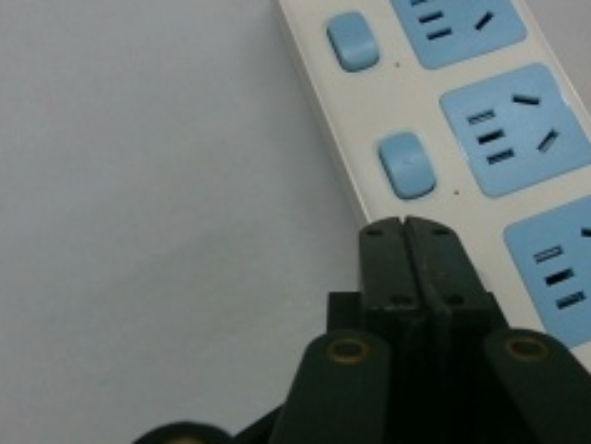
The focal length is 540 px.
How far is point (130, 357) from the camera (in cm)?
15.8
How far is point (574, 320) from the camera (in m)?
0.134
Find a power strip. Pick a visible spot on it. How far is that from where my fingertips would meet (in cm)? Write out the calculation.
Where the fingertips would meet: at (405, 260), depth ≈ 11.4 cm
Power strip: at (467, 145), depth ≈ 14.7 cm
Forward = object depth − fingertip depth = 14.7 − 11.4 = 3.3 cm
Right of the fingertips ≈ 2.0 cm
Down from the fingertips ≈ -2.9 cm
Distance = √(forward² + right² + down²) = √(3.3² + 2.0² + (-2.9)²) = 4.8 cm
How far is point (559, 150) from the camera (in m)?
0.147
